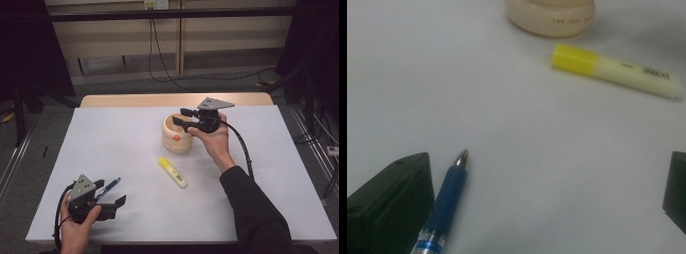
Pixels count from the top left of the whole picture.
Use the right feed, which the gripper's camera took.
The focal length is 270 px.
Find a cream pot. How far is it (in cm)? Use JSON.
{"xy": [551, 12], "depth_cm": 26.7}
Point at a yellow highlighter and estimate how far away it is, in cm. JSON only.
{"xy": [618, 71], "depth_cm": 23.7}
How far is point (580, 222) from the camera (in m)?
0.149
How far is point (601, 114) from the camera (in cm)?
21.5
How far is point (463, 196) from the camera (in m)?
0.151
